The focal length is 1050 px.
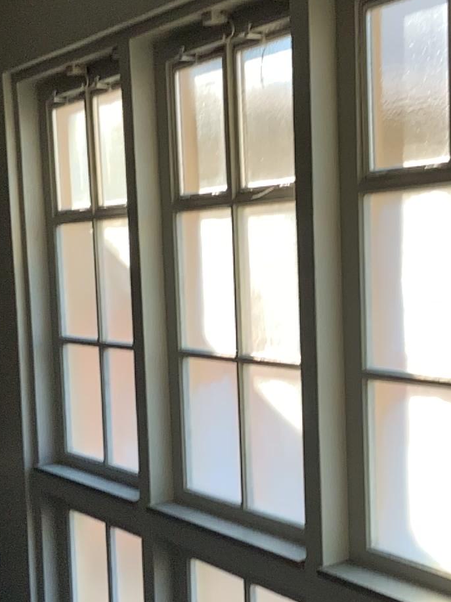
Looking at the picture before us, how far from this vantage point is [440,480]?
4.37m

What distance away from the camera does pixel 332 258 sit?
4.81 metres

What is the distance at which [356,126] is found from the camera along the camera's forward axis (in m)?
4.77

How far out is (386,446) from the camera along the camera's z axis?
15.4ft

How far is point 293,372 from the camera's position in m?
4.98
